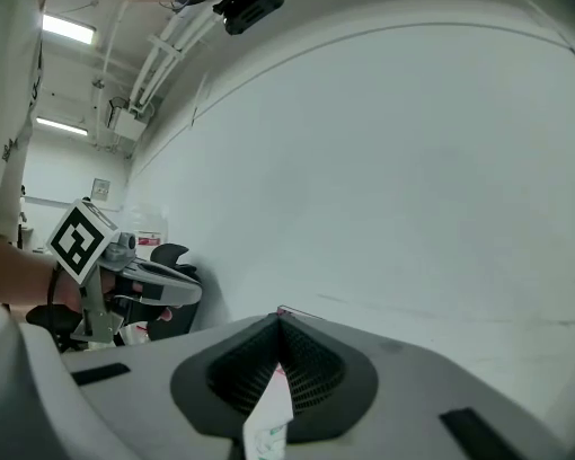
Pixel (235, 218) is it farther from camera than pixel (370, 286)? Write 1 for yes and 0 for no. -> 1
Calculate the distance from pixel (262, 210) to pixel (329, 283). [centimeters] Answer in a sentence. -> It's about 36.3 cm.
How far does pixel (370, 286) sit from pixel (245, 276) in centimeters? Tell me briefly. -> Approximately 46.1 cm.
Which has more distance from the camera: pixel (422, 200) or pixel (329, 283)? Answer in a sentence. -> Pixel (329, 283) lies farther out.
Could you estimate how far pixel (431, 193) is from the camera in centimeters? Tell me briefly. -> Estimated at 35.8 cm.
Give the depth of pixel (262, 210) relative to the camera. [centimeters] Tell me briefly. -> About 64.7 cm.
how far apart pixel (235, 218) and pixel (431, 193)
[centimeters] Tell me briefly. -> Best guess: 70.3 cm.
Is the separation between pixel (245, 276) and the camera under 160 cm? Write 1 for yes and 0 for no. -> 1
